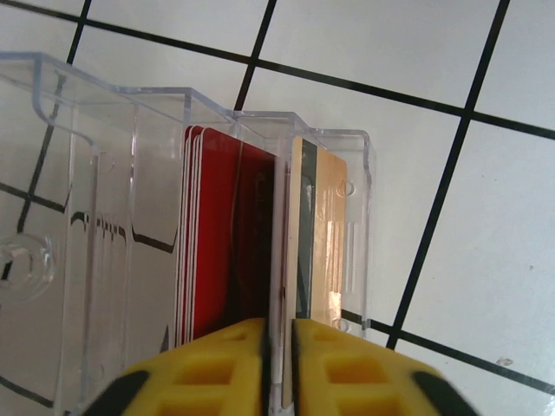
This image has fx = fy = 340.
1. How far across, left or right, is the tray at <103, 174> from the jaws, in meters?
0.091 to the left
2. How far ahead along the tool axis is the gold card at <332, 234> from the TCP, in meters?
0.048
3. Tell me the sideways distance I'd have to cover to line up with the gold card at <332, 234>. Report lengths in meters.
0.021 to the right
